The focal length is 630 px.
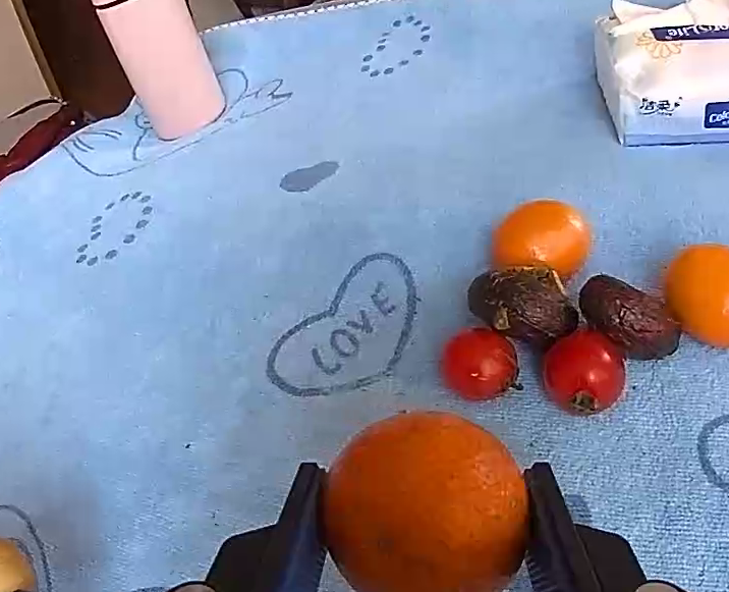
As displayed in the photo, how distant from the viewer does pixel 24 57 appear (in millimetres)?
3067

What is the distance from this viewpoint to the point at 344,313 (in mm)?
274

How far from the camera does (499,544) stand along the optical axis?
0.10 meters

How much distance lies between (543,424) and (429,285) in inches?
3.43

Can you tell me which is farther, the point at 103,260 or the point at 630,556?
the point at 103,260

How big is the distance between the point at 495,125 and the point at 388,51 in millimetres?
147

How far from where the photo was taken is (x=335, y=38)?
0.49 metres

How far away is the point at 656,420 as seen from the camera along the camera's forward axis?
0.644ft

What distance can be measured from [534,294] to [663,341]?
49 millimetres

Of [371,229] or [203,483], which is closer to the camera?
[203,483]

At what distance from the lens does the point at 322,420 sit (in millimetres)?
235

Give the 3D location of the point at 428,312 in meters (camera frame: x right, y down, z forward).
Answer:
(0.027, 0.007, 0.261)

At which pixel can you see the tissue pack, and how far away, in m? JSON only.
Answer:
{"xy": [718, 87], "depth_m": 0.274}

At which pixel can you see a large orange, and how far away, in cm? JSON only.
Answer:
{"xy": [425, 517], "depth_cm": 9.8}

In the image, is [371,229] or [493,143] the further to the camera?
[493,143]

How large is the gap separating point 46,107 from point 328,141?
2243mm

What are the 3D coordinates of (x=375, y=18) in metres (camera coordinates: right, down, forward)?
(0.005, -0.231, 0.487)

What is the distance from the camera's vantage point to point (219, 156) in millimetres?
405

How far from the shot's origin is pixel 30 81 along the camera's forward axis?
10.300 ft
